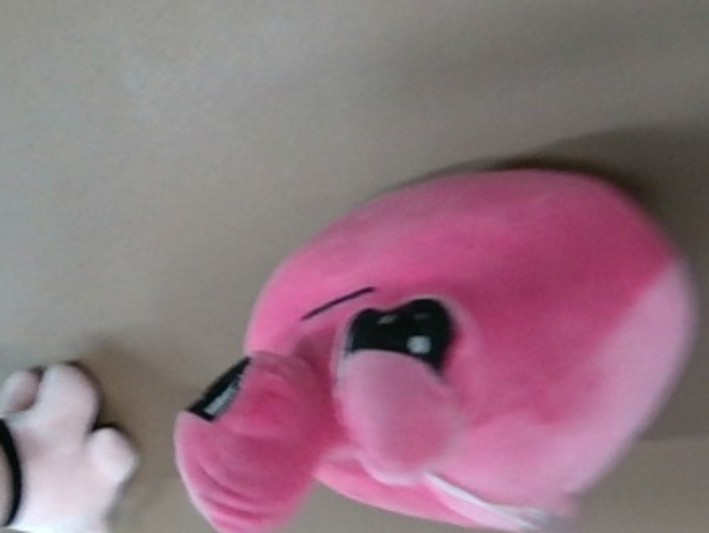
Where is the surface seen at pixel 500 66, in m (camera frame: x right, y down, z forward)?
(0.066, -0.089, 0.353)

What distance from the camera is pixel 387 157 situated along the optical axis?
398 millimetres

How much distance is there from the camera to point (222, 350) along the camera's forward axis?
50.7 centimetres

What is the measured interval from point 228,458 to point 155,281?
0.284 m

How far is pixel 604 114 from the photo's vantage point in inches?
13.31

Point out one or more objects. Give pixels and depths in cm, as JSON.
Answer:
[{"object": "toy", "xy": [458, 350], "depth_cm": 22.7}]

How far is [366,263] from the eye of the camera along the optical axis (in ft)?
0.921

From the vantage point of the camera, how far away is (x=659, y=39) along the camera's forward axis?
1.037ft

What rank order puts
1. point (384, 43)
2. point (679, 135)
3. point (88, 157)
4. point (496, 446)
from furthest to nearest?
point (88, 157) > point (384, 43) > point (679, 135) > point (496, 446)

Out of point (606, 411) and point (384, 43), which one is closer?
point (606, 411)

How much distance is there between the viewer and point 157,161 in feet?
1.552

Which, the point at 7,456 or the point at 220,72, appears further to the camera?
the point at 7,456

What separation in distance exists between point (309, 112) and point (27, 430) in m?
0.301

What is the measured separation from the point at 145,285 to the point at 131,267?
0.015m

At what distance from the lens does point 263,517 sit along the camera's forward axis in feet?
0.814

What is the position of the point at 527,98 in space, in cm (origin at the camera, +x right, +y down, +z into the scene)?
(7.8, -7.5, 35.3)

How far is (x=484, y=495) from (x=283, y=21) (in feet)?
0.825

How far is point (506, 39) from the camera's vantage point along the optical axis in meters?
0.348
